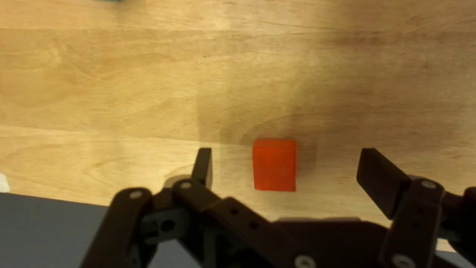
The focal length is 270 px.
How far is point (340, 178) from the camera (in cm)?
19.0
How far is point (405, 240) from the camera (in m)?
0.076
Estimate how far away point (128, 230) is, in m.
0.087
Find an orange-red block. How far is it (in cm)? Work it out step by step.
Location: (273, 151)
Endpoints: (273, 190), (274, 139)
Apparent span = √((274 - 273)² + (190 - 139)²) = 51 px
Physical span ≈ 3.4 cm
Depth = focal length · physical span / apparent span = 270 · 3.4 / 51 = 18.0 cm
